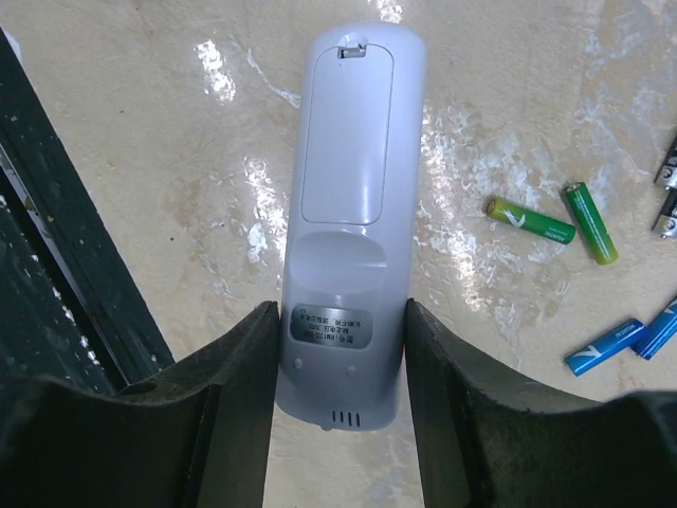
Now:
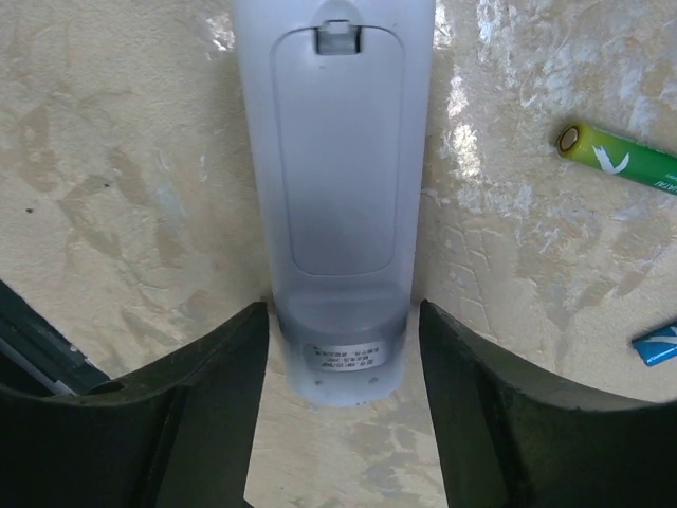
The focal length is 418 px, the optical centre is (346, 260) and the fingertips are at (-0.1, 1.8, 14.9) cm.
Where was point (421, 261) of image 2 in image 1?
[411, 285]
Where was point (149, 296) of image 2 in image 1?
[229, 304]
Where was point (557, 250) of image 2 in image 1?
[498, 281]
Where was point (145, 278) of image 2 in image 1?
[229, 290]
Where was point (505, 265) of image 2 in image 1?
[465, 291]
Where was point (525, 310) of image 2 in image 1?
[483, 328]
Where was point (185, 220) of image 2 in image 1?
[264, 250]
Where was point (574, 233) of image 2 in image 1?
[507, 269]
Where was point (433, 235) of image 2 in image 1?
[417, 267]
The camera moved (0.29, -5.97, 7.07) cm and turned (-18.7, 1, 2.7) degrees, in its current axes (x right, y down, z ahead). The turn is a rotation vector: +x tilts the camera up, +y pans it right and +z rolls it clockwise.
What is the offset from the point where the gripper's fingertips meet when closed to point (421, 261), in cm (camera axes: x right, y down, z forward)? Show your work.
Match in image 1: (411, 285)
Lens distortion: small
Without the rotation = (411, 285) rotated by (18.7, -1, -2.7) degrees = (404, 143)
Parallax in y = 143 - 261 = -118 px
Pixels from centre = 143 - 260 = -117 px
Depth = (focal length · move down - pixels from centre · move ahead) / parallax = (418 · (-5.97) - (-117) · 7.07) / (-118) = (-2495.46 - (-827.19)) / (-118) = -1668.27 / (-118) = 14.1 cm
Right of the camera = (x - centre x) · depth / focal length = (421 - 346) · 14.1 / 418 = 2.5 cm
Down from the camera = (y - centre y) · depth / focal length = (261 - 260) · 14.1 / 418 = 0.0 cm
Offset = (right, down, depth) - fingertips = (2.5, 0.0, 14.1) - (-0.1, 1.8, 14.9) = (2.6, -1.8, -0.8) cm
Between the fingers? maybe
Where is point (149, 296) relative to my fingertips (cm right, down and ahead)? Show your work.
Match in image 1: (229, 304)
Lens distortion: small
Without the rotation = (229, 304) rotated by (18.7, -1, -2.7) degrees = (218, 172)
Parallax in y = 172 - 296 = -124 px
Pixels from centre = 172 - 260 = -88 px
Depth = (focal length · move down - pixels from centre · move ahead) / parallax = (418 · (-5.97) - (-88) · 7.07) / (-124) = (-2495.46 - (-622.16)) / (-124) = -1873.3 / (-124) = 15.1 cm
Right of the camera = (x - centre x) · depth / focal length = (149 - 346) · 15.1 / 418 = -7.1 cm
Down from the camera = (y - centre y) · depth / focal length = (296 - 260) · 15.1 / 418 = 1.3 cm
Offset = (right, down, depth) - fingertips = (-7.1, 1.3, 15.1) - (-0.1, 1.8, 14.9) = (-7.0, -0.5, 0.2) cm
Between the fingers? no
